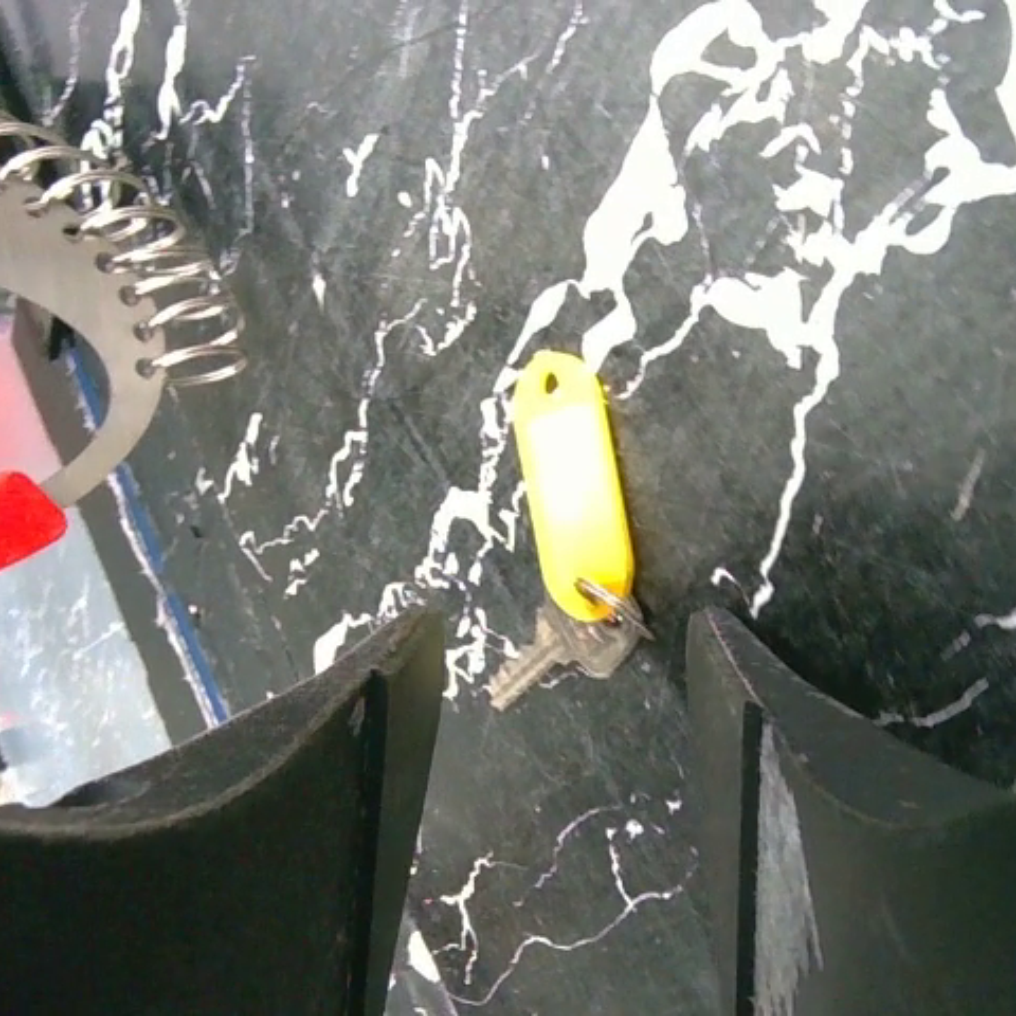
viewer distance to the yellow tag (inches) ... 6.5
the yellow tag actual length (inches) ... 1.9
